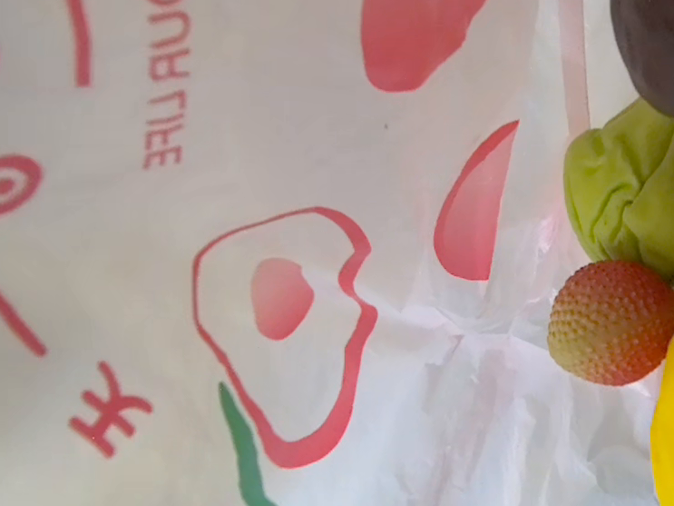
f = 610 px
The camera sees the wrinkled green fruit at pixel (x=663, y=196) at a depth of 15.7 cm.
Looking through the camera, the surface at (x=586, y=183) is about 18.3 cm away.
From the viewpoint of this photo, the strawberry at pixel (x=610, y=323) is 15.9 cm away.
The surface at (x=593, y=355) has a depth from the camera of 16.2 cm.
